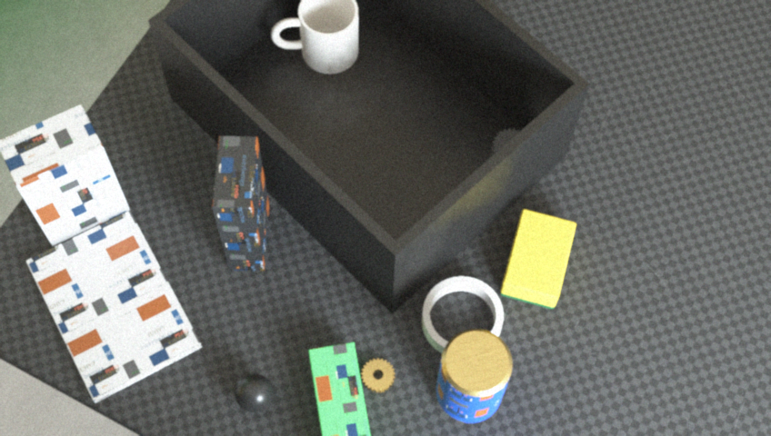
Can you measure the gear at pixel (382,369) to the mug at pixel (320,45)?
0.4 m
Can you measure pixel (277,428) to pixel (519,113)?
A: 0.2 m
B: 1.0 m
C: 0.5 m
C
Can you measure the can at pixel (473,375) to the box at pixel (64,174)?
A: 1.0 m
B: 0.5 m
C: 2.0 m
B
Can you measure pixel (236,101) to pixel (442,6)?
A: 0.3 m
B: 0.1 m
A
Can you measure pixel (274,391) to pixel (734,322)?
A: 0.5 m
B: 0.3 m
A
